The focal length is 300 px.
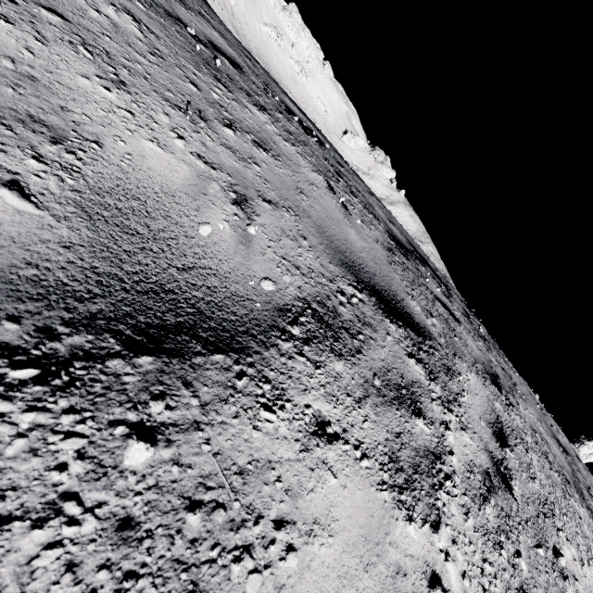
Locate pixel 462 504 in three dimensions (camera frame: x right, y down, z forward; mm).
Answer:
(837, 1047, 1492)

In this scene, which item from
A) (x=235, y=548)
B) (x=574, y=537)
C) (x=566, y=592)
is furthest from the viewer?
(x=574, y=537)

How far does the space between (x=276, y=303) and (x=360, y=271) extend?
3.44 feet

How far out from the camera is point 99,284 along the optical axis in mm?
805

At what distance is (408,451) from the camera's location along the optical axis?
140 cm

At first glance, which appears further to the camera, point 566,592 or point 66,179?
point 566,592

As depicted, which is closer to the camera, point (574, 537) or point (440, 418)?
point (440, 418)

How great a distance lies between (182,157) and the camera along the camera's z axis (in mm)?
1342

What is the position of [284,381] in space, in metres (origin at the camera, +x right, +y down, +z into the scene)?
(-0.04, 0.31, 1.09)

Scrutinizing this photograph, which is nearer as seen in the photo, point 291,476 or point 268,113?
point 291,476

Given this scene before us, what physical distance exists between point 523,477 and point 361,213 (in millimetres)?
2763

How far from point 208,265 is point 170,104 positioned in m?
1.01

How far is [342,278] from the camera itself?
185 centimetres

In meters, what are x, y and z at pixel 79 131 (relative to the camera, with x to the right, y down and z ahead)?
(-0.75, -0.57, 1.02)

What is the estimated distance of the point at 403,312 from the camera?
2301mm

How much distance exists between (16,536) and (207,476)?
354 millimetres

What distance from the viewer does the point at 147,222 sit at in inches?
40.3

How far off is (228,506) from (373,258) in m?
2.16

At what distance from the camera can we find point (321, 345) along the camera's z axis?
1.35 meters

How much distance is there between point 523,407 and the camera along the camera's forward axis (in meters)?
4.26

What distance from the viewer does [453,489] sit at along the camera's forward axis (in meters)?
1.50

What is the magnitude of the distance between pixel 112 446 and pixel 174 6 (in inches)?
136

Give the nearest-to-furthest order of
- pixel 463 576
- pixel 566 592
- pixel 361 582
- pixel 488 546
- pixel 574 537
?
pixel 361 582 < pixel 463 576 < pixel 488 546 < pixel 566 592 < pixel 574 537
